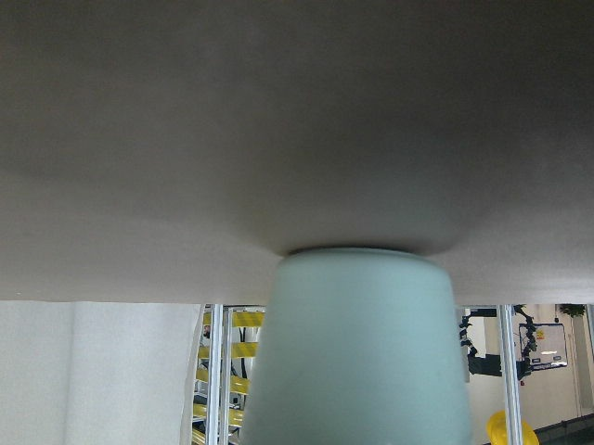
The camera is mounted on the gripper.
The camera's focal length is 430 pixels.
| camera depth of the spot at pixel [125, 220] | 0.10 meters |
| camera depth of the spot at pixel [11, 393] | 1.07 meters |
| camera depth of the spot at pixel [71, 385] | 1.14 meters |
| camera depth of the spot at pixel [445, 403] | 0.10 meters |
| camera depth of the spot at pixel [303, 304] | 0.11 meters |
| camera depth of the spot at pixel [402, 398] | 0.09 meters |
